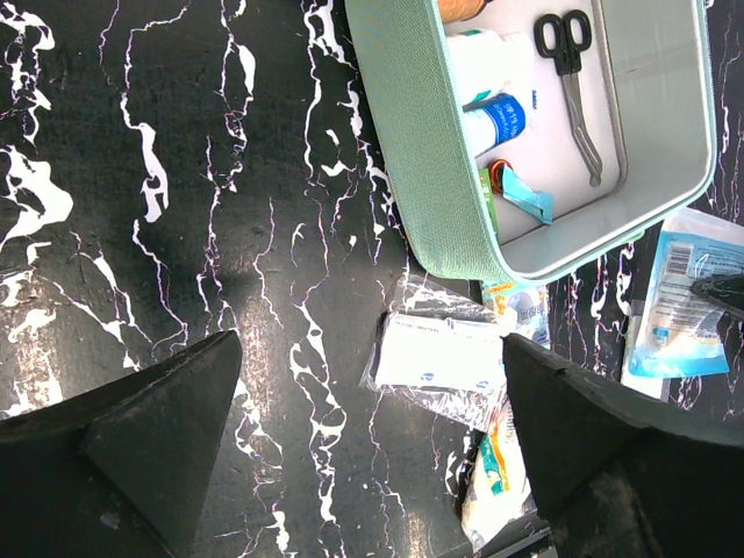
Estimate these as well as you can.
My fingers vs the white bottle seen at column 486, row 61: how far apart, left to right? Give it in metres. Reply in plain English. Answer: The side offset from the fingertips to the white bottle seen at column 486, row 61 works out to 0.072 m to the right.
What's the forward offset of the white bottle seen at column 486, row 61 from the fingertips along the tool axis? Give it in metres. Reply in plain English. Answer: The fingertips would come level with the white bottle seen at column 486, row 61 after a forward move of 0.209 m.
